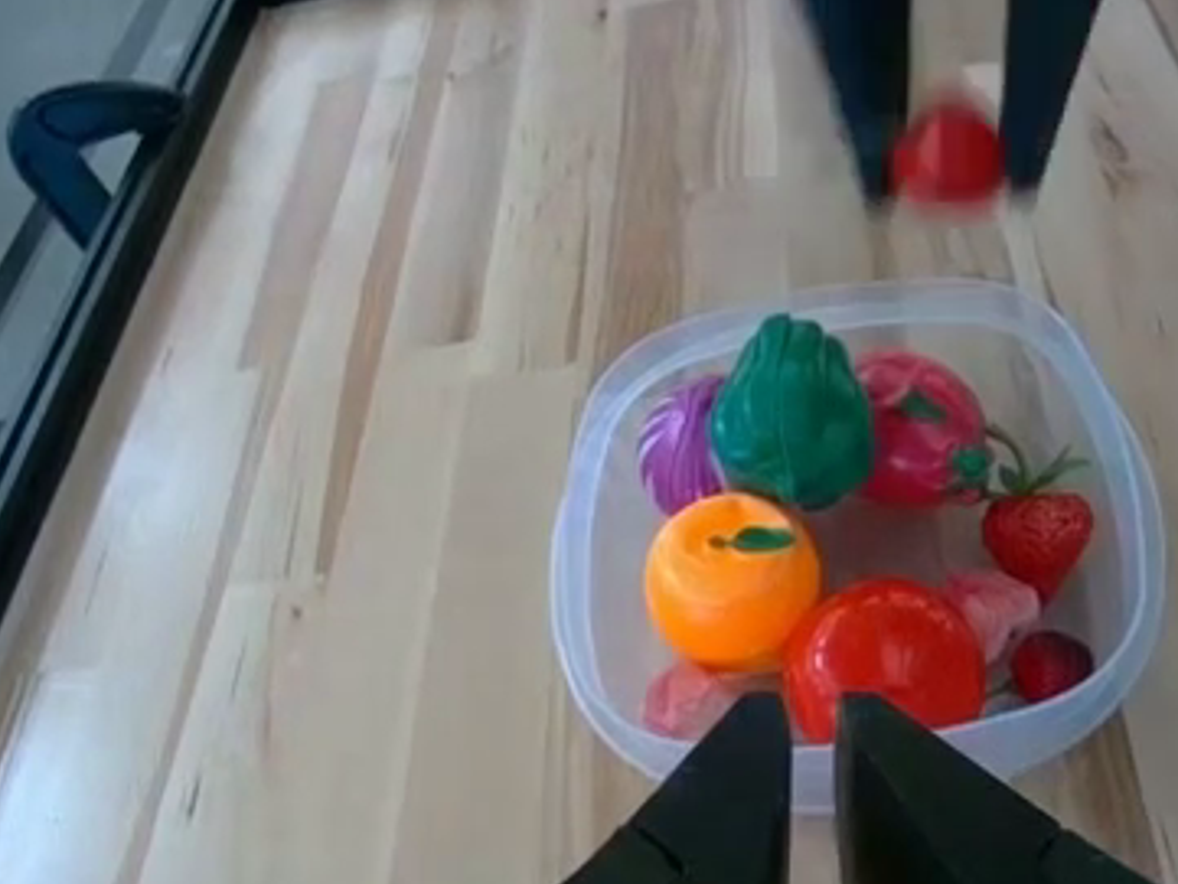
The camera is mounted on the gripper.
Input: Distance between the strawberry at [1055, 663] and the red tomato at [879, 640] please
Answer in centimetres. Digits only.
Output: 5.4
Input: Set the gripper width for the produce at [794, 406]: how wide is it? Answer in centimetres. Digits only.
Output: 4.4
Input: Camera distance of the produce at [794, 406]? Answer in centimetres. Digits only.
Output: 29.1
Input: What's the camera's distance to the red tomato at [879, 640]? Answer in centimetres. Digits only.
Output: 27.6
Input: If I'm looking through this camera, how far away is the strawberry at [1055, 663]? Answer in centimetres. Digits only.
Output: 29.2
